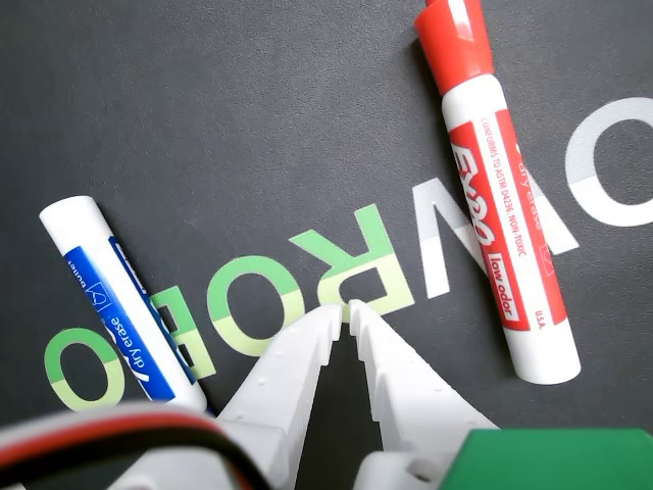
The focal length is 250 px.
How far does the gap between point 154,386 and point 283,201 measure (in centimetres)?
8.9

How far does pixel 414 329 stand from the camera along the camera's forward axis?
0.097m

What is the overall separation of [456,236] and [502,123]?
0.123 feet

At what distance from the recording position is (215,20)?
3.81 inches

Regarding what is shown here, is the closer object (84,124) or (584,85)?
(584,85)

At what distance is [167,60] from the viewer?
0.330 ft

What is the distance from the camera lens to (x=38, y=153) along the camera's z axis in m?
0.111

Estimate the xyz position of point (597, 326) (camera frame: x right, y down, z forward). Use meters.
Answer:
(0.099, 0.029, 0.088)

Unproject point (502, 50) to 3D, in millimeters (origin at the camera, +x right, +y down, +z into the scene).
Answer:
(62, -66, 84)

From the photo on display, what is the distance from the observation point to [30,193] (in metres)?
0.113

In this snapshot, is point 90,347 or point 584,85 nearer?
point 584,85

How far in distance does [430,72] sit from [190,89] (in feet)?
0.300

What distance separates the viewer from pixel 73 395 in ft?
0.392

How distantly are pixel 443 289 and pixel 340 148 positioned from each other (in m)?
0.065

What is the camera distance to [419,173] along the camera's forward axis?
91mm

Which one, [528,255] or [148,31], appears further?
[148,31]

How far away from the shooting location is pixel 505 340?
9.3cm
